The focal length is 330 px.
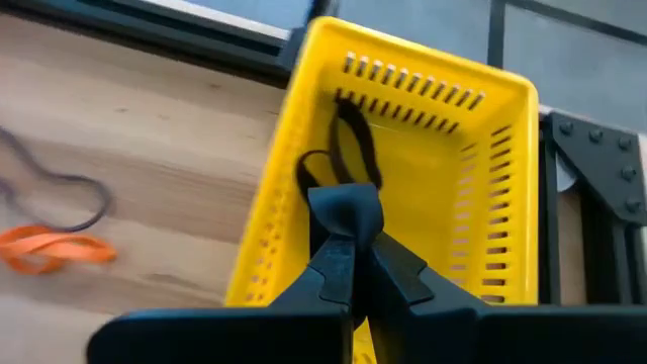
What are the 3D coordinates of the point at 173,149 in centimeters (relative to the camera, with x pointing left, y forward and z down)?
(8.7, 18.0, -1.8)

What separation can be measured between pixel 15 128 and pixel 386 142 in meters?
0.201

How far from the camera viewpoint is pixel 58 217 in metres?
0.160

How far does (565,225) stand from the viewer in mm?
198

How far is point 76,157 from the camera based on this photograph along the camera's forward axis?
0.558 ft

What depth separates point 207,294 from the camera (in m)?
0.160

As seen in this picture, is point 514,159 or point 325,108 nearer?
point 514,159

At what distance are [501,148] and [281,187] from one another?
112mm

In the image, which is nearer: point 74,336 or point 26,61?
point 74,336

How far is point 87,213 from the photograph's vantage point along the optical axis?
0.162 m

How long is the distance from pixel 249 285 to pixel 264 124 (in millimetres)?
104

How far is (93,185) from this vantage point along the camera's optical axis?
0.167 meters

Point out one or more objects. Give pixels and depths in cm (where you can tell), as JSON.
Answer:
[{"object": "black rubber band", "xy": [344, 152]}, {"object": "yellow basket", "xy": [485, 132], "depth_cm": 18.1}]

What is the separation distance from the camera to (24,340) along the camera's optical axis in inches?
5.64

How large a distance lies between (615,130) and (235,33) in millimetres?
240

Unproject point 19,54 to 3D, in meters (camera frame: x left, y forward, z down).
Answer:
(0.174, 0.181, -0.071)

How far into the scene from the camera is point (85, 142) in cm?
17.3

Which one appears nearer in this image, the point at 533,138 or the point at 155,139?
the point at 533,138
